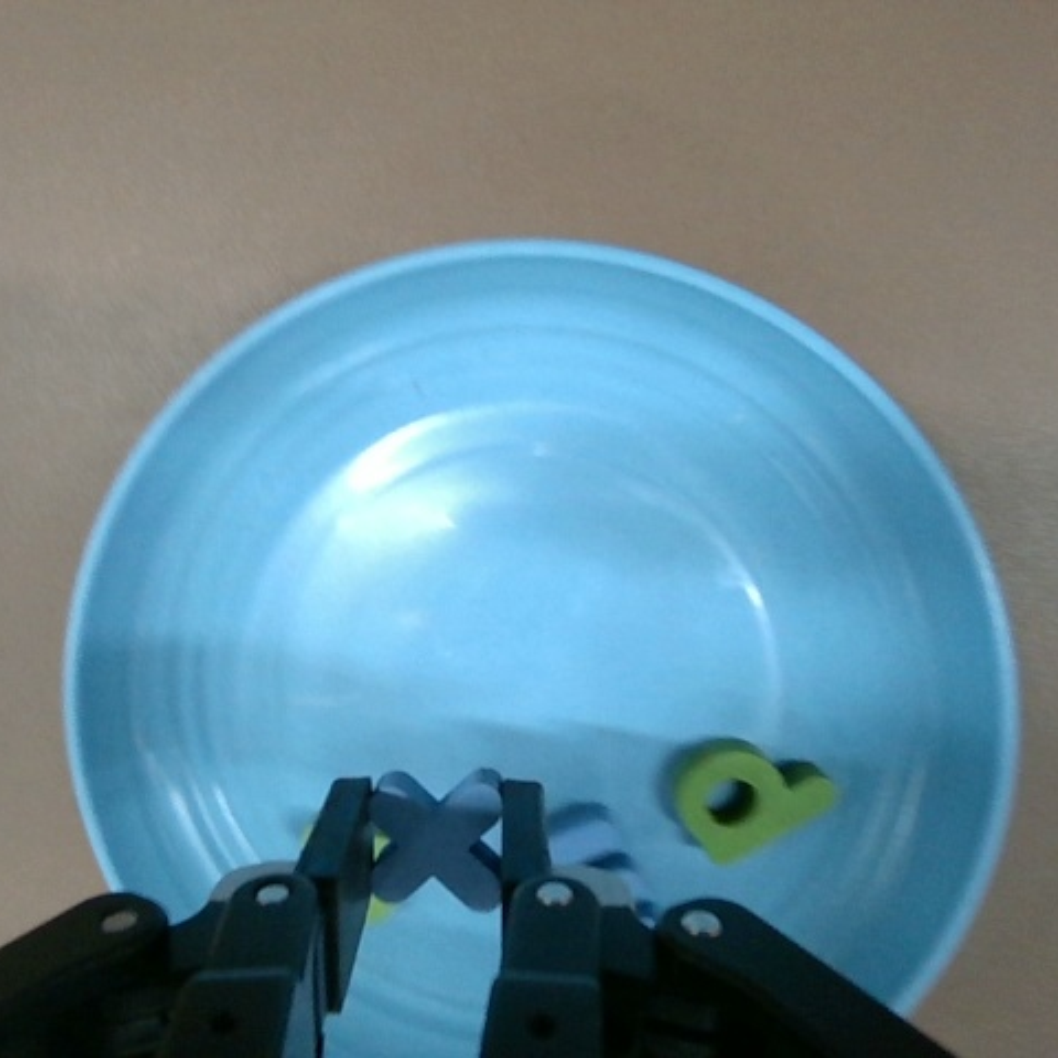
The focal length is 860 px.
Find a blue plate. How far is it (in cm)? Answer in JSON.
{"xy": [547, 512], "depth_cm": 19.6}
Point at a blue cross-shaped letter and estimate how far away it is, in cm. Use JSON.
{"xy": [433, 836], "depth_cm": 14.9}
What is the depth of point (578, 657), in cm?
20.0
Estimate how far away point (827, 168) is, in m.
0.187
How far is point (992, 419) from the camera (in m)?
0.189
